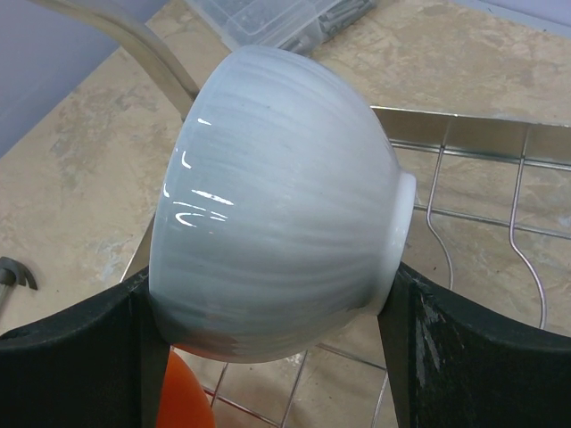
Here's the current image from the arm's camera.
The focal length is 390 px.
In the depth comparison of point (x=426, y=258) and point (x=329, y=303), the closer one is point (x=329, y=303).
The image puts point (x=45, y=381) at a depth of 6 cm.
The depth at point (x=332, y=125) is 10 cm.
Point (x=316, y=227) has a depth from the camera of 10 cm.
